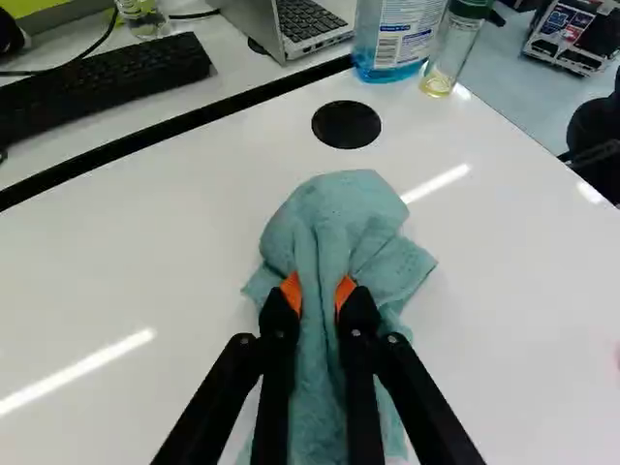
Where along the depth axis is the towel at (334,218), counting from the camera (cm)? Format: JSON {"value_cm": 15}
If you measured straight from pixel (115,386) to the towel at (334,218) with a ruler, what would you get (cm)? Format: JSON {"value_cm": 22}
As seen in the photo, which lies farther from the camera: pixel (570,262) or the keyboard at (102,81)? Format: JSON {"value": "keyboard at (102,81)"}
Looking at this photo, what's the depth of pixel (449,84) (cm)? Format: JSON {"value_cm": 31}
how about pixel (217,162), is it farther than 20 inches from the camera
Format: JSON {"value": false}
